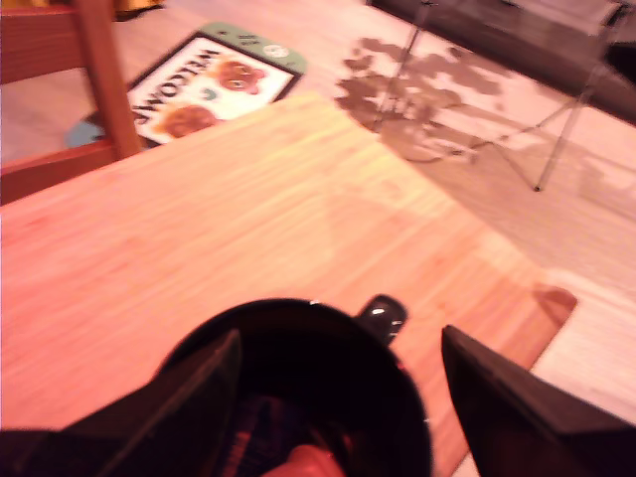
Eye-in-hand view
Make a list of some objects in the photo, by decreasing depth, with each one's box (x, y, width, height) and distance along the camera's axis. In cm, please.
1. welcome doormat: [67, 23, 240, 124], 155.6 cm
2. wooden chair: [0, 0, 141, 204], 36.3 cm
3. black mug: [159, 295, 273, 182], 16.6 cm

